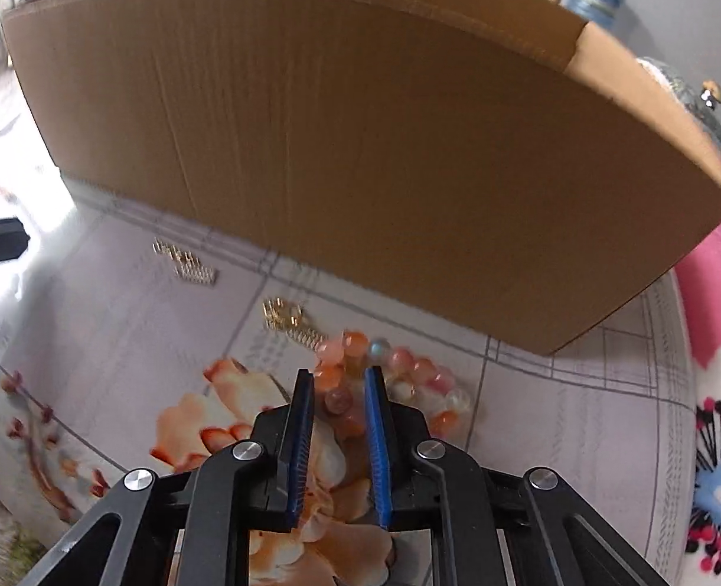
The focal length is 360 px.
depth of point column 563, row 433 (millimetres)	120
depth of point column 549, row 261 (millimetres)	98
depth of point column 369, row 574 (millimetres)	92
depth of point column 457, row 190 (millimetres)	90
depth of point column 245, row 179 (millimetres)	114
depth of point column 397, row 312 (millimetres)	143
